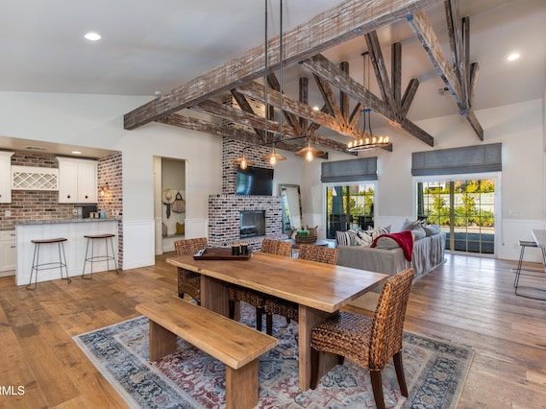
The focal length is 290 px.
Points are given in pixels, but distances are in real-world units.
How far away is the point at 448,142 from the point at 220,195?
229 inches

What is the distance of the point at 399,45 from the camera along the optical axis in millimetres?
4777

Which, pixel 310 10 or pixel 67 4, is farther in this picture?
pixel 310 10

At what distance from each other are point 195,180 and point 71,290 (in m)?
3.35

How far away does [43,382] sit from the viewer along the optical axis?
2094mm

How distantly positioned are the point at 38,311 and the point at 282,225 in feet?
19.6

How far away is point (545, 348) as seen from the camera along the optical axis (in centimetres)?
272

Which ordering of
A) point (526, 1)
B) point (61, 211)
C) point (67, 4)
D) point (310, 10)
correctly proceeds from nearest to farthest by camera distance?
point (67, 4)
point (310, 10)
point (526, 1)
point (61, 211)

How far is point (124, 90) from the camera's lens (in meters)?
5.06

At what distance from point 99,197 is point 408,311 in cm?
612

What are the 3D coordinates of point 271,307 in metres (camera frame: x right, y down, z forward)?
(-0.02, 0.97, 2.70)

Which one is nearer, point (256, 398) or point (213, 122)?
point (256, 398)

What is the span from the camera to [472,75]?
5.42 meters

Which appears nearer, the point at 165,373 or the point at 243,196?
the point at 165,373

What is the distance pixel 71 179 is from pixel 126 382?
5072 mm

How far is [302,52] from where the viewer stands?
2.83m

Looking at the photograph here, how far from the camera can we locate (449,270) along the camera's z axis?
5.70 m

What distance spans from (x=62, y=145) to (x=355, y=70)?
18.1ft

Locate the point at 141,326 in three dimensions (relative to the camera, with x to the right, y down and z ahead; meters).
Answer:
(-1.41, 1.32, 3.05)

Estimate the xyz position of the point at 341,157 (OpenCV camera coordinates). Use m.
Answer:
(2.17, -1.48, 9.22)

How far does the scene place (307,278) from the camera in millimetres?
2305

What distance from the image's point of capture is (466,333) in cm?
299

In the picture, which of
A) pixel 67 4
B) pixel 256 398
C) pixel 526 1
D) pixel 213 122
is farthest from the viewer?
pixel 213 122
